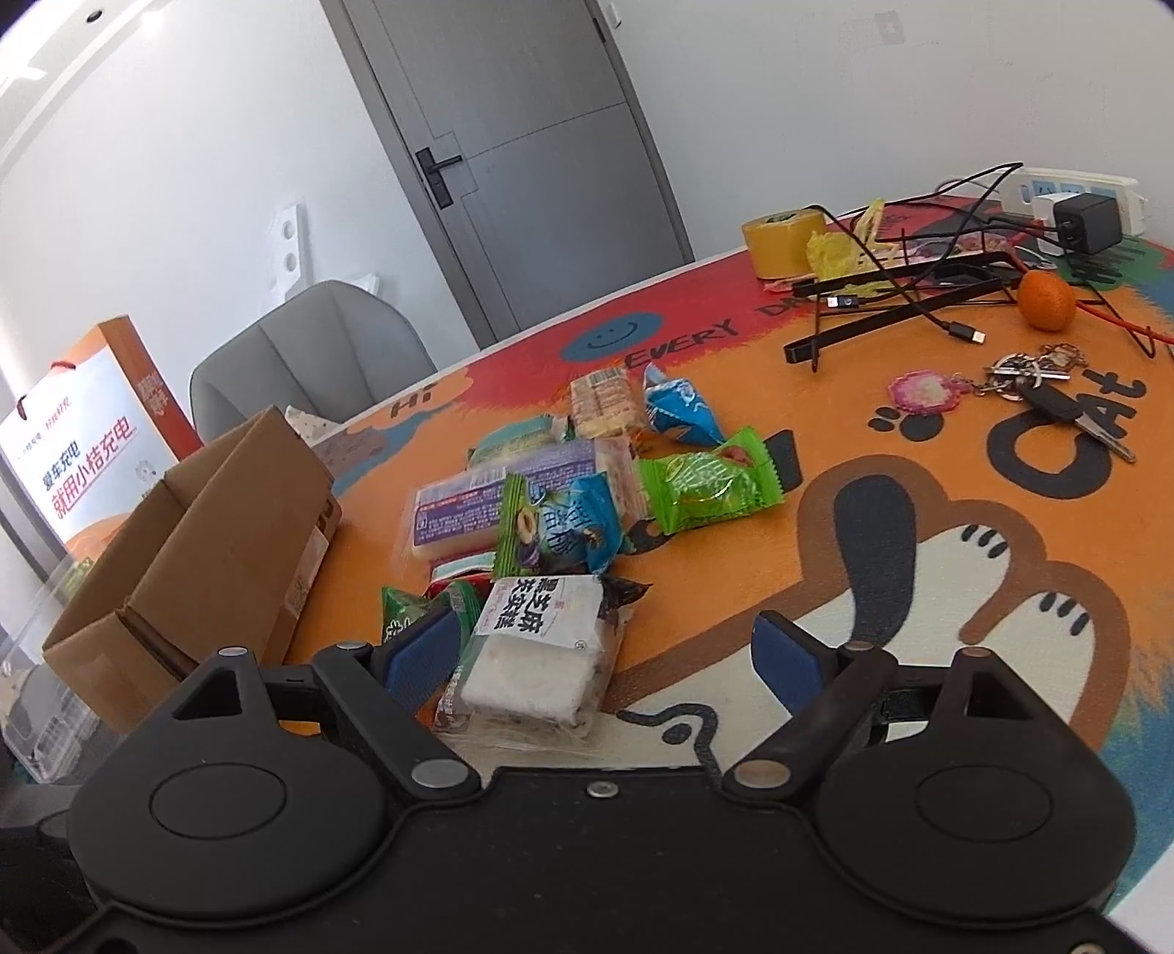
Assuming x increases rightward, does the tape roll have a larger x-coordinate than the image's centre pixel?
=> Yes
Which way should the box at [218, 558] be pushed to move it toward the middle of the photo, left or right?
=> Right
